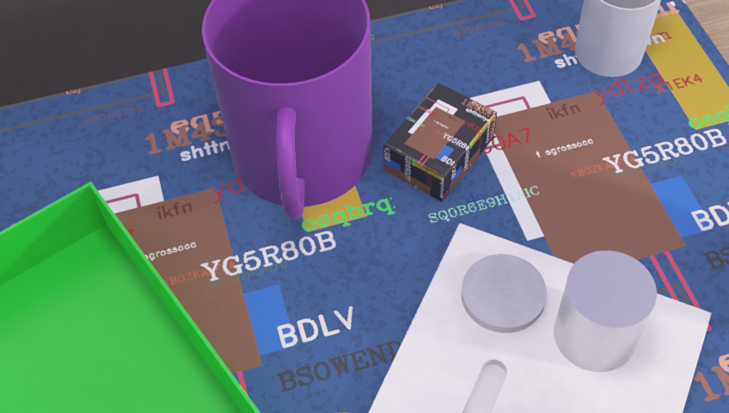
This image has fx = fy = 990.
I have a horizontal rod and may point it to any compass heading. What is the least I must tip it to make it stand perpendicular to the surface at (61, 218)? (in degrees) approximately 0°
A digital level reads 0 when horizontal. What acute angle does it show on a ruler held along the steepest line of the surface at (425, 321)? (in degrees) approximately 0°
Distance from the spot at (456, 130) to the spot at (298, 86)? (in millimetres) approximately 132 mm
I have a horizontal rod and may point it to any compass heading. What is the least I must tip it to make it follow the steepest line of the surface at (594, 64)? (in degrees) approximately 88°
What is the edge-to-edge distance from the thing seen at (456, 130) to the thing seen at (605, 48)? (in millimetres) approximately 90 mm
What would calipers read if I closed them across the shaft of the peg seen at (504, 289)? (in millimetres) approximately 49 mm
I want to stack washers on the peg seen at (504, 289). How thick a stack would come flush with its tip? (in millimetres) approximately 7 mm
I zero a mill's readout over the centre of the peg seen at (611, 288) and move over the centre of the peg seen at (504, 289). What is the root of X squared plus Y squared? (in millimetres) approximately 56 mm
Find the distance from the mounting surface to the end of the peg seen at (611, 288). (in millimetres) approximately 53 mm
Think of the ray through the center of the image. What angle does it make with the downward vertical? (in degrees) approximately 35°
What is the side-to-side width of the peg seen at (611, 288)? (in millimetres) approximately 47 mm
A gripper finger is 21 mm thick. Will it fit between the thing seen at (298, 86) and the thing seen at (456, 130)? no
